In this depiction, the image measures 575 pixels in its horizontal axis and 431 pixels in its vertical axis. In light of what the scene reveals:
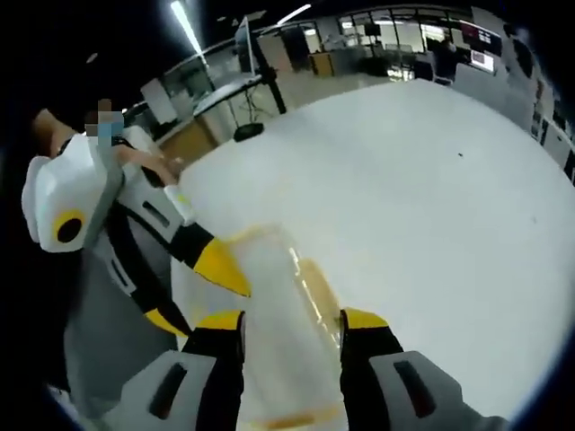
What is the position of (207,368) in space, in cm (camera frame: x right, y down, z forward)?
(-2.7, 4.8, 4.4)

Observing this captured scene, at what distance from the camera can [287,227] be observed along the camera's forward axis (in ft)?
0.871

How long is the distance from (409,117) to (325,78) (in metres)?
4.478

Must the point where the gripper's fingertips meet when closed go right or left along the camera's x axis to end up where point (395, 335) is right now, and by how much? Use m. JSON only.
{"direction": "right", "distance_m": 0.093}

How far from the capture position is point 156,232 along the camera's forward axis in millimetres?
107

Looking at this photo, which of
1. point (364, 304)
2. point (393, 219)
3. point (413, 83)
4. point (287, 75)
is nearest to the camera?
point (364, 304)

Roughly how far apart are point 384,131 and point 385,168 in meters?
0.136

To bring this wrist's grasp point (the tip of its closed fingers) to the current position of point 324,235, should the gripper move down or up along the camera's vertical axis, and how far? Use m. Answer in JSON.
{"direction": "up", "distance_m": 0.037}

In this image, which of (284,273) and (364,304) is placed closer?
(364,304)

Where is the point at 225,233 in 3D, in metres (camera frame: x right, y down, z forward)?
(-0.106, 0.020, 0.298)

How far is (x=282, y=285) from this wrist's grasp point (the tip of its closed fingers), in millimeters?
92

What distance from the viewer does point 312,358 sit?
154 millimetres

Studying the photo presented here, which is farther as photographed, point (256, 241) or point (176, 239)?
point (256, 241)

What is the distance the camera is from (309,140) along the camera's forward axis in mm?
399

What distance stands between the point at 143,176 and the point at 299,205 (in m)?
0.219

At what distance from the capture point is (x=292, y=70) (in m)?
3.881

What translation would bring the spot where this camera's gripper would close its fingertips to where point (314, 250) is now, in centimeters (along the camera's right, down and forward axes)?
(1.8, -1.9, 10.3)

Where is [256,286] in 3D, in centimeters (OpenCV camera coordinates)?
(-4.1, 8.2, 22.4)

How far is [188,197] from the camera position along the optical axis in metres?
0.418

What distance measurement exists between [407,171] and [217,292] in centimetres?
34.0

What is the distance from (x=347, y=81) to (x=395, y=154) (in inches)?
159.75

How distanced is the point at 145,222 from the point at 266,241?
0.567 ft

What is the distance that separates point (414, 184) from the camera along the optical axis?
24.1 centimetres

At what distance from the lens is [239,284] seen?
0.415 ft

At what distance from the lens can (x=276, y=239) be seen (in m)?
0.259

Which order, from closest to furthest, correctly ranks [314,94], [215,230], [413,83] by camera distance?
[215,230], [413,83], [314,94]
